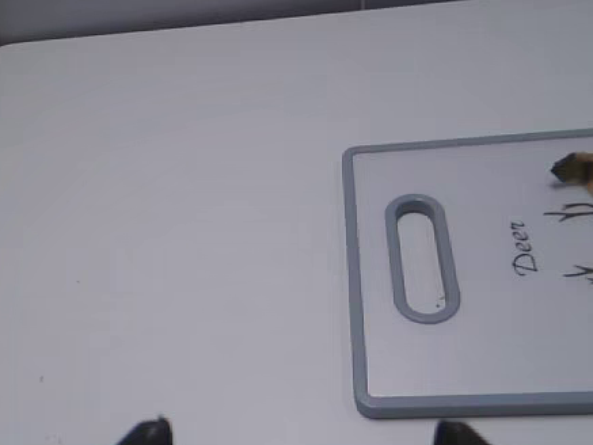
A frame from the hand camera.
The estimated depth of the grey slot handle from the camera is 18 inches.
